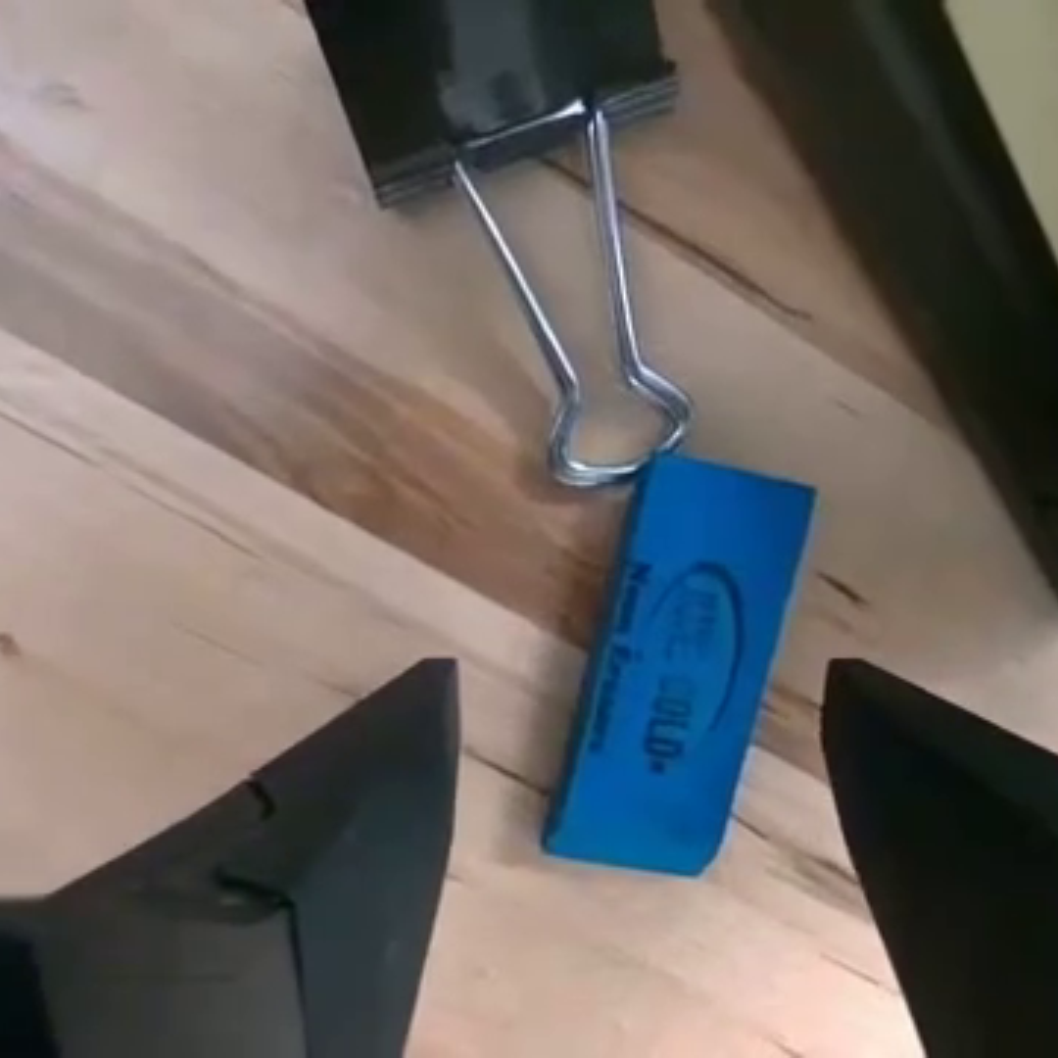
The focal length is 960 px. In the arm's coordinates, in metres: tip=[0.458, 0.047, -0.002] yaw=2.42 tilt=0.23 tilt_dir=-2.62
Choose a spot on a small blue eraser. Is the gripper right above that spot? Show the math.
Small blue eraser: at (674, 662)
Going straight down, the gripper lands at: (661, 694)
Gap right in the image ≈ 0.001 m
Gap up in the image ≈ 0.005 m
Image right, in the arm's axes = (cos(yaw), sin(yaw)) = (cos(2.42), sin(2.42)) = (-0.751, 0.661)
Image up, in the arm's axes = (-sin(yaw), cos(yaw)) = (-0.661, -0.751)
Move = gap right · image right + gap up · image up = 0.001 · (-0.751, 0.661) + 0.005 · (-0.661, -0.751) = (-0.004, -0.003) m
New position = tip + move = (0.458, 0.047) + (-0.004, -0.003) = (0.454, 0.044) m
Distance to move = √((-0.004)² + (-0.003)²) = 0.005 m
Lined up (within 0.02 m)? 0.005 < 0.02, so yes
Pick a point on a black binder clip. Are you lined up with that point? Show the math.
Black binder clip: at (492, 74)
Going straight down, the gripper lands at: (661, 694)
Gap right in the image ≈ -0.019 m
Gap up in the image ≈ 0.065 m
Image right, in the arm's axes = (cos(yaw), sin(yaw)) = (cos(2.42), sin(2.42)) = (-0.751, 0.661)
Image up, in the arm's axes = (-sin(yaw), cos(yaw)) = (-0.661, -0.751)
Move = gap right · image right + gap up · image up = -0.019 · (-0.751, 0.661) + 0.065 · (-0.661, -0.751) = (-0.029, -0.061) m
New position = tip + move = (0.458, 0.047) + (-0.029, -0.061) = (0.429, -0.014) m
Distance to move = √((-0.029)² + (-0.061)²) = 0.068 m
Lined up (within 0.02 m)? 0.068 ≥ 0.02, so no
